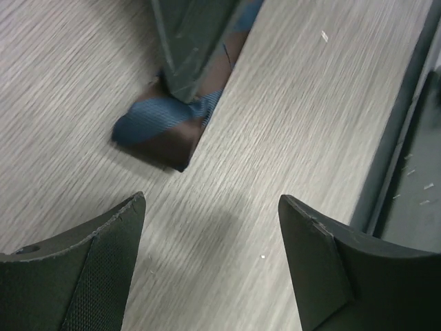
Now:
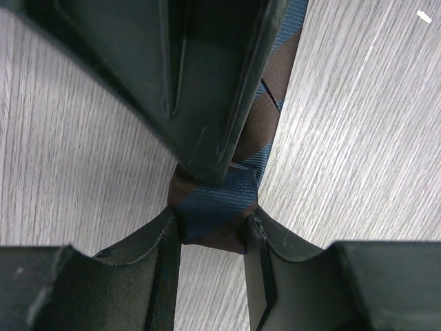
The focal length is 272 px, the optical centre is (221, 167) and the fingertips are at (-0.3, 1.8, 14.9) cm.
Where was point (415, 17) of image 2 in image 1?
[320, 35]
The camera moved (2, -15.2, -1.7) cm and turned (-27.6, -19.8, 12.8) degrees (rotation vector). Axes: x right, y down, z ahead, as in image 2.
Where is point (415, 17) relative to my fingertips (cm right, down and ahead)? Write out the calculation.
Match in image 1: (320, 35)
Lens distortion: small
Corrected for the turn = (320, 35) rotated by (27.6, 19.8, -12.8) degrees = (477, -359)
Disparity in y = -359 − 17 = -376 px
Pixels from centre = -359 − 167 = -526 px
Depth = (focal length × move down − pixels from centre × move ahead) ÷ disparity = (272 × (-15.2) − (-526) × (-1.7)) ÷ (-376) = (-4134.4 − 894.2) ÷ (-376) = -5028.6 ÷ (-376) = 13.4 cm
Right of the camera ≈ 9.7 cm
Down from the camera ≈ -7.5 cm
Offset = (right, down, depth) − fingertips = (9.7, -7.5, 13.4) − (-0.3, 1.8, 14.9) = (10.0, -9.3, -1.5) cm
Would the fingertips close on that exact spot? no
